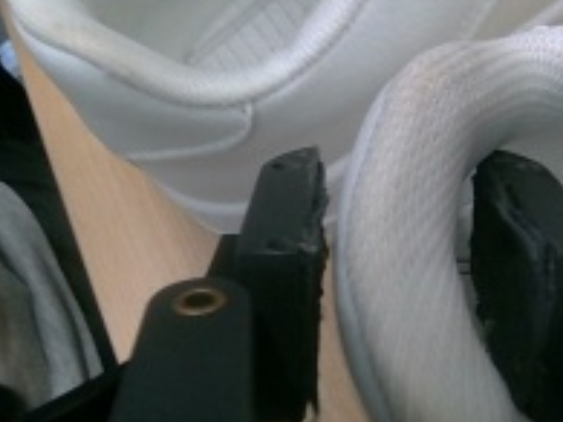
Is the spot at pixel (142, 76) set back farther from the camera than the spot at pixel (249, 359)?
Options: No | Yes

Yes

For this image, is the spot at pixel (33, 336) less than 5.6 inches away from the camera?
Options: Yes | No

No

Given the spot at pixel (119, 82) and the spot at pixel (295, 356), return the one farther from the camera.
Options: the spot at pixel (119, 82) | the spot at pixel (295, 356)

the spot at pixel (119, 82)

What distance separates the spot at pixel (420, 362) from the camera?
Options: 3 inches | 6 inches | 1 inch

3 inches

